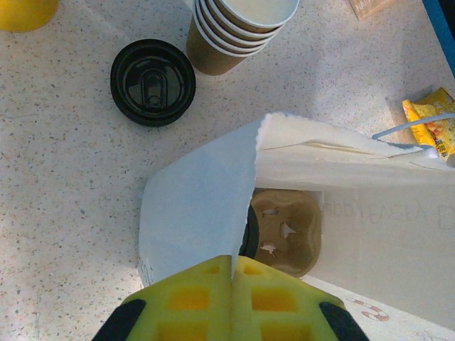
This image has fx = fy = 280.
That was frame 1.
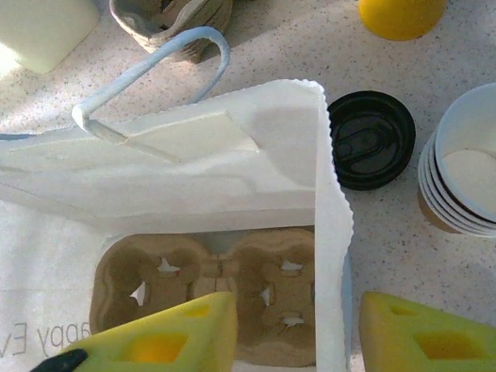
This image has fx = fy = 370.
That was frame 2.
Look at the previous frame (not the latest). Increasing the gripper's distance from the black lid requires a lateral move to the right.
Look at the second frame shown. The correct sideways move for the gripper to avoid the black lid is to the left.
